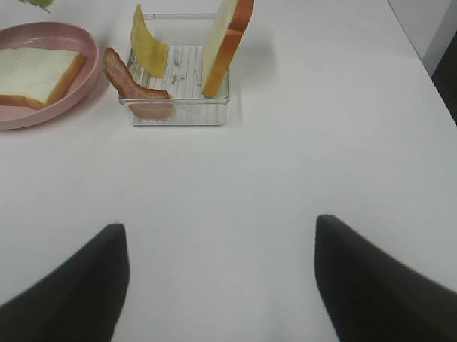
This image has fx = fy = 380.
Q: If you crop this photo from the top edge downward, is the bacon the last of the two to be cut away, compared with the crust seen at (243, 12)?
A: yes
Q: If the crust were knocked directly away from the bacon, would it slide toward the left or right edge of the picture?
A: right
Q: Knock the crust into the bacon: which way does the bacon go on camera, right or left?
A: left
